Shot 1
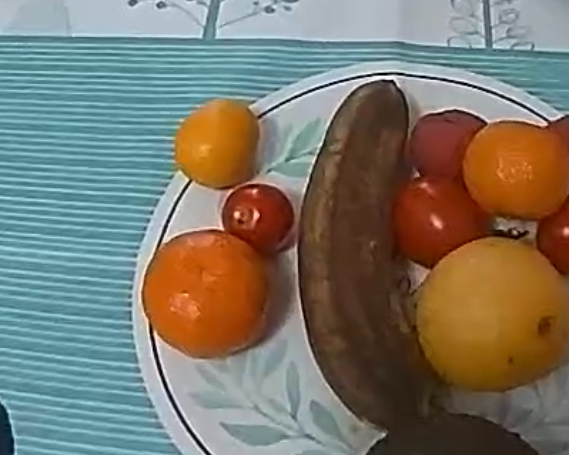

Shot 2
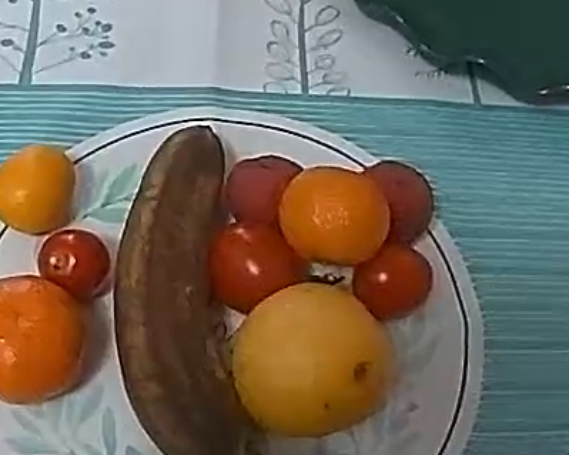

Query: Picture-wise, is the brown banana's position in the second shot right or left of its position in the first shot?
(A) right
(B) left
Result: B
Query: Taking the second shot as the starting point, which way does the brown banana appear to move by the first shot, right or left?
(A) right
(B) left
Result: A
